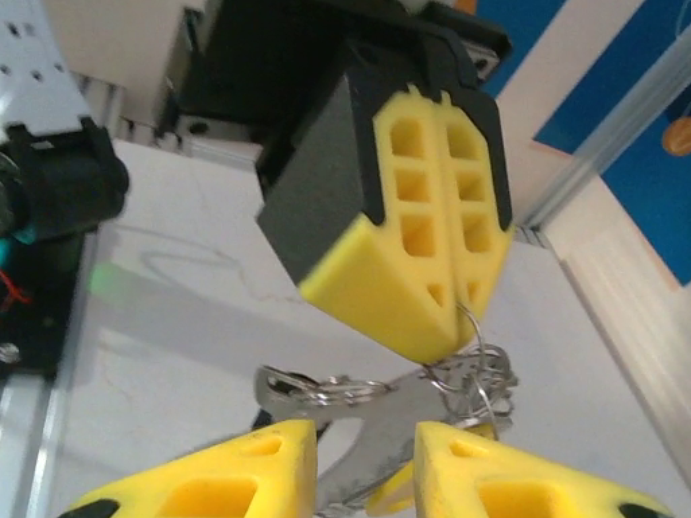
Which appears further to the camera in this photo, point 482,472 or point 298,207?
point 298,207

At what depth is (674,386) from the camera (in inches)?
28.79

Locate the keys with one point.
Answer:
(358, 468)

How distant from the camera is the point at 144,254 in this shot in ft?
1.695

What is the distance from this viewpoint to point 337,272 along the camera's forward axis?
12.3 centimetres

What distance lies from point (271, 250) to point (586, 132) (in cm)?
59.1

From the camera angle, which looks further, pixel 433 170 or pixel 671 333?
pixel 671 333

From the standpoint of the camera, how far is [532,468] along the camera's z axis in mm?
72

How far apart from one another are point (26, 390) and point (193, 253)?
0.667 ft

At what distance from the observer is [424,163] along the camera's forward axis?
12.6 centimetres

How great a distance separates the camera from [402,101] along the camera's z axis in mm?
126

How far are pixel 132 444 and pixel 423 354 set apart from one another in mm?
341

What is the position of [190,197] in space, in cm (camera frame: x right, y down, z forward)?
(-17.4, -7.0, 60.0)

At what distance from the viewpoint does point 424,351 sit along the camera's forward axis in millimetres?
127

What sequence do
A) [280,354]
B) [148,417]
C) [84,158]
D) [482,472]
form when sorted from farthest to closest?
[280,354] > [148,417] > [84,158] > [482,472]

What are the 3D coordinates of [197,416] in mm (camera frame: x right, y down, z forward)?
(-120, 128, 432)

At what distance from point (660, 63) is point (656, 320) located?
38.7 cm

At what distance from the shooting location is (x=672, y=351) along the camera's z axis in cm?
74.1
